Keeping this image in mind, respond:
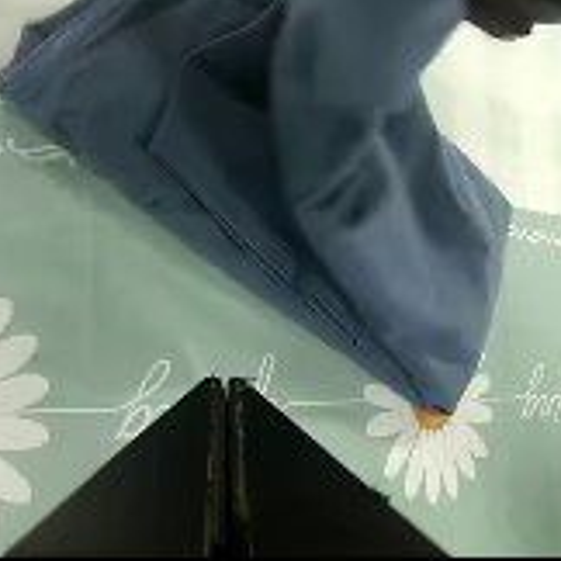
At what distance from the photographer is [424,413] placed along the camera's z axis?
51.2cm

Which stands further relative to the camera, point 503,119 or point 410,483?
point 503,119

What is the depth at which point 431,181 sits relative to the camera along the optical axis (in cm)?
52.8

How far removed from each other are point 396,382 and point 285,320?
9.2 centimetres

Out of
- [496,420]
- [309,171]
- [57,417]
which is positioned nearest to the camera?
[57,417]

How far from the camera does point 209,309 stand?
1.361 ft

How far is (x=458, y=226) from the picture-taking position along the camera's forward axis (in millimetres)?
543

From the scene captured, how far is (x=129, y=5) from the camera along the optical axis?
1.301 feet

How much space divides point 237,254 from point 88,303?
0.091 meters

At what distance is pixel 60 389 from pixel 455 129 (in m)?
0.334

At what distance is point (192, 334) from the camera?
40.6 centimetres

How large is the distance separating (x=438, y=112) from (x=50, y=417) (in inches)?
13.13

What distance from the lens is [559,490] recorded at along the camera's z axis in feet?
1.948

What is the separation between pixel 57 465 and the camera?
1.150ft

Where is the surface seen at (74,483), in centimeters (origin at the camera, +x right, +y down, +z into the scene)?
(-8.9, 8.8, 35.6)

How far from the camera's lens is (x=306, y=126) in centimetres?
43.5

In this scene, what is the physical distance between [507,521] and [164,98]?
1.154ft

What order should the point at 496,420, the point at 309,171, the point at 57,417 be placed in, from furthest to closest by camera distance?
the point at 496,420, the point at 309,171, the point at 57,417

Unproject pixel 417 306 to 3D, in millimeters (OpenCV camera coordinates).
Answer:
(81, 15, 497)

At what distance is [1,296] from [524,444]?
37.9 centimetres

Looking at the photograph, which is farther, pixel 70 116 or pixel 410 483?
pixel 410 483

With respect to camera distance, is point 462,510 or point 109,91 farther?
point 462,510

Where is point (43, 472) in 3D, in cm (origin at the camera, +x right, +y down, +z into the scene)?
(-10.0, 8.1, 34.6)
